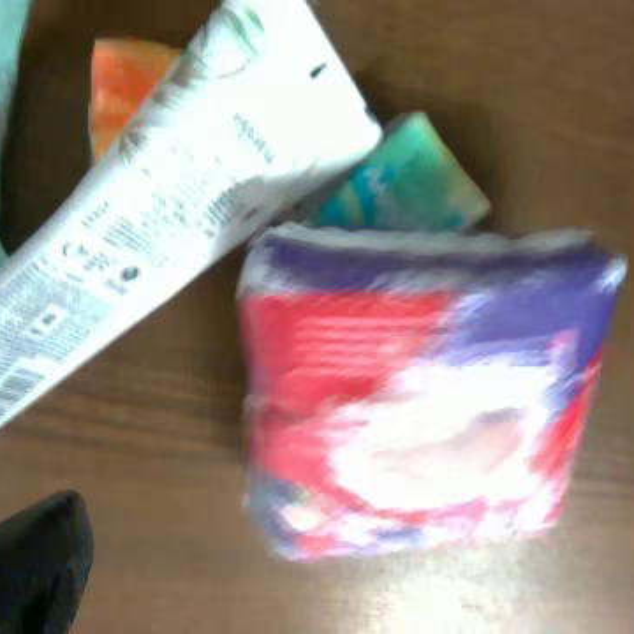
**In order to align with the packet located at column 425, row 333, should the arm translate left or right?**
right

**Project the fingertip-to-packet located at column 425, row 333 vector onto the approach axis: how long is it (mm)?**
~90 mm

